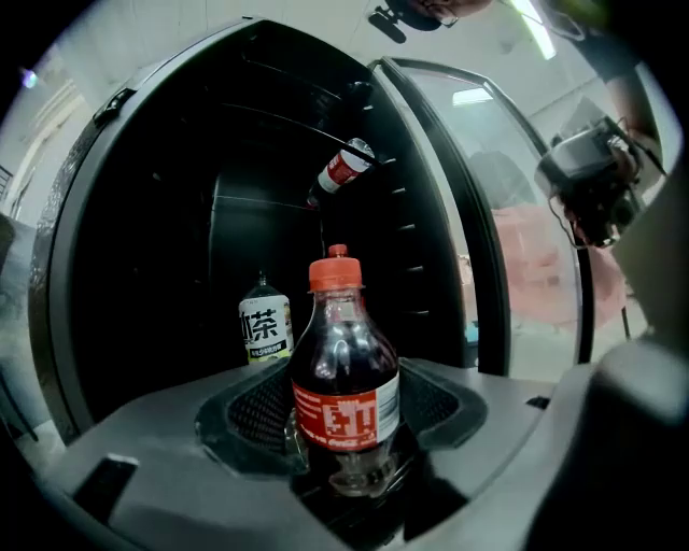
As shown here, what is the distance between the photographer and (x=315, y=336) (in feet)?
0.260

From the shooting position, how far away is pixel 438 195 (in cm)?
21.4

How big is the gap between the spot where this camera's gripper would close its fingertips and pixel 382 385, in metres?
0.045

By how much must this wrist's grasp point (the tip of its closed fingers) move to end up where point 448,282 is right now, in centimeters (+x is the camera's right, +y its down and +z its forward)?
(14.1, -4.4, 10.1)

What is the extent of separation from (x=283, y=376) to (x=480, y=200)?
27.8 cm

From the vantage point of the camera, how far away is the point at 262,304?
0.224m

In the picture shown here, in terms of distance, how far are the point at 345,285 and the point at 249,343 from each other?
219 mm

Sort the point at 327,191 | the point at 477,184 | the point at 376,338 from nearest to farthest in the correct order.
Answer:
the point at 376,338 < the point at 477,184 < the point at 327,191

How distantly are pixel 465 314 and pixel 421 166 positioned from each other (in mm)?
246

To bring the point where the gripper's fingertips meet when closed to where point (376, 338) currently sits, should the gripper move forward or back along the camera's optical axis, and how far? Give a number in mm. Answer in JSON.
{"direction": "back", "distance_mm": 32}

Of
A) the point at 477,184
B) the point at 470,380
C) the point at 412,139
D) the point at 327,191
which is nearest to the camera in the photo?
the point at 470,380

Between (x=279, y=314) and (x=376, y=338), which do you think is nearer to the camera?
(x=376, y=338)

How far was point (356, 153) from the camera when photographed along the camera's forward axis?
25.3 cm

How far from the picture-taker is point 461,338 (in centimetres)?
19.8

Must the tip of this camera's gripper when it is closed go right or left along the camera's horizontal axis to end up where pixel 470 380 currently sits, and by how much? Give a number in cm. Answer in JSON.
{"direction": "right", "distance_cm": 4.4}

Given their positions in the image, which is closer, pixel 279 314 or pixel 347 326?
pixel 347 326

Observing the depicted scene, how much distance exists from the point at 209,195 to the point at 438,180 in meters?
0.435

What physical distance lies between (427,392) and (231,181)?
1.617 ft

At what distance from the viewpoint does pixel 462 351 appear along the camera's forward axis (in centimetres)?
19.6

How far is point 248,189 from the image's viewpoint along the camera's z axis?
1.110ft

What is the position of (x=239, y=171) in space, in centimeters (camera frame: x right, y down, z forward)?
(-26.6, -26.5, 32.6)

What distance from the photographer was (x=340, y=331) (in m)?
0.076

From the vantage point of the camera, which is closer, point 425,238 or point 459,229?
point 459,229

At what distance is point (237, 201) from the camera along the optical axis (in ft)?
1.056

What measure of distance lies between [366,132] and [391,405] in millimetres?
470

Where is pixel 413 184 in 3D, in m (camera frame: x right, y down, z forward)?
(0.116, -0.155, 0.241)

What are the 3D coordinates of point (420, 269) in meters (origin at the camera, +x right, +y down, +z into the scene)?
(0.119, -0.011, 0.243)
